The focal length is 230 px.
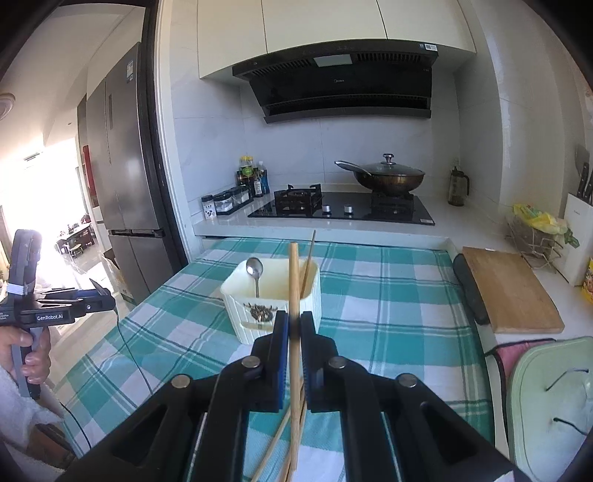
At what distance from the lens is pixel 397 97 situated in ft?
2.586

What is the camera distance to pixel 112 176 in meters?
0.980

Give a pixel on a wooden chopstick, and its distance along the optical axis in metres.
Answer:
(294,282), 0.136 metres

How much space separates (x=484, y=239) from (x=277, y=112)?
3.702 feet

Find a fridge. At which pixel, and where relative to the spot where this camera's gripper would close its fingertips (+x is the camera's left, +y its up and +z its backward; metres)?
(126, 174), offset (0.885, 0.472, -0.788)

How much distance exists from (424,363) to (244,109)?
1488 mm

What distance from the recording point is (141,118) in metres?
0.715

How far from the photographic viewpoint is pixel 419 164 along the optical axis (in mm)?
1003

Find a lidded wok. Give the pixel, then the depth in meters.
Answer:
(386,178), 0.759 meters

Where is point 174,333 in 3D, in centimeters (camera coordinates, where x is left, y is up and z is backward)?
(27.0, -17.5, -45.3)

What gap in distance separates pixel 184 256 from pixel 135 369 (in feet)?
2.291

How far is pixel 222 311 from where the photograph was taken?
0.515 metres

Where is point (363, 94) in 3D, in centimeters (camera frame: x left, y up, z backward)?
(-33.2, 75.7, -82.8)

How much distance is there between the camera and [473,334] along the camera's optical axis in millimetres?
327

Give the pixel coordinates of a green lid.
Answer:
(552, 400)

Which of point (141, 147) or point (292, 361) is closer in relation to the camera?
point (292, 361)

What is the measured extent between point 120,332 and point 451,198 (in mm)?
1425

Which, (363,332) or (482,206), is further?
(482,206)

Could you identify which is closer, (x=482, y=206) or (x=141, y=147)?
(x=482, y=206)

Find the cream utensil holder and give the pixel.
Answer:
[274,297]

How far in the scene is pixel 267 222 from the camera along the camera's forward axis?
87.2 cm

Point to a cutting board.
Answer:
[508,289]

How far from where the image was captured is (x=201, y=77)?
79.8 cm
